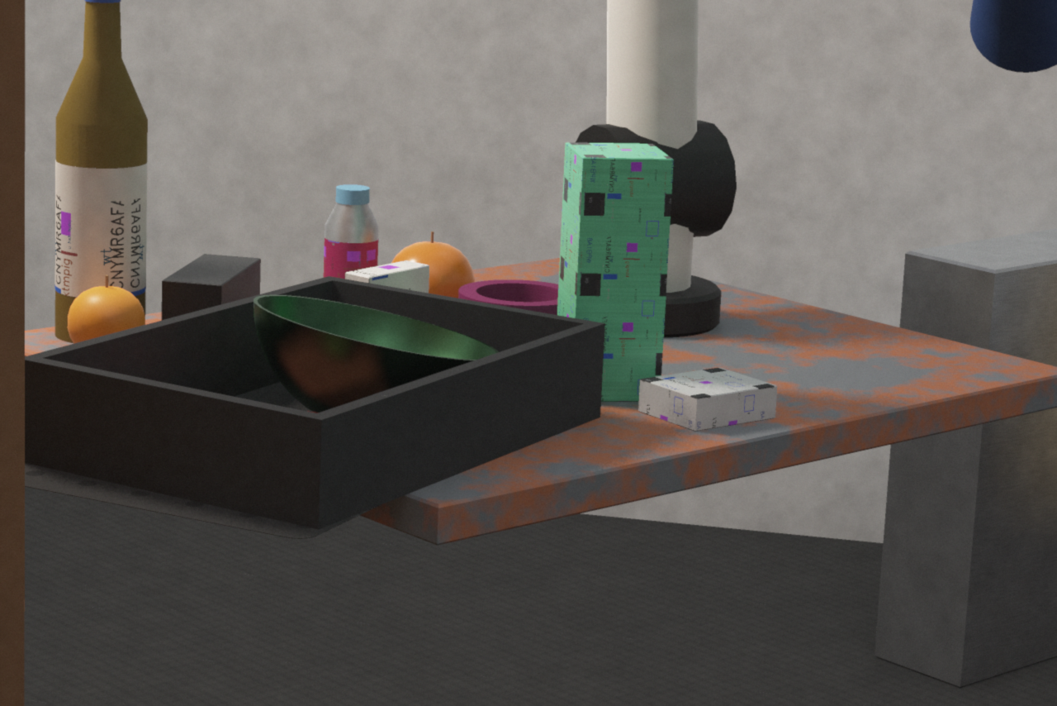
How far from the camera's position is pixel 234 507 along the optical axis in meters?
1.838

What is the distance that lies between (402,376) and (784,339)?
55.9 cm

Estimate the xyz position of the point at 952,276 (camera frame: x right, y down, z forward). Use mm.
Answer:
(587, -106, 3771)

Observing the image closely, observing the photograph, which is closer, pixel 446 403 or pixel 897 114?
pixel 446 403

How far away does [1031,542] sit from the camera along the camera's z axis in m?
3.899

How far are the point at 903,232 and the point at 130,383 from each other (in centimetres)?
269.7

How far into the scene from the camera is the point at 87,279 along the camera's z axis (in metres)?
2.273

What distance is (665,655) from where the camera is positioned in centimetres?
393.7

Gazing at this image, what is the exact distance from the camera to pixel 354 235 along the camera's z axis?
241.8 cm

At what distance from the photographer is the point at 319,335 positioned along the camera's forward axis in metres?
1.956

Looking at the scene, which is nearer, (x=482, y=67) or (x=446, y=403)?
(x=446, y=403)

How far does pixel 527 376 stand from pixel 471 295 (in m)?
0.312

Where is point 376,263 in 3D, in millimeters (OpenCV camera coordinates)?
(-136, -80, 2441)

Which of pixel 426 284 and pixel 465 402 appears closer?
pixel 465 402

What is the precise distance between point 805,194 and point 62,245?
2310 mm

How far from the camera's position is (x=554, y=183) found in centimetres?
450.1

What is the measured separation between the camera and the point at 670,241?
95.05 inches
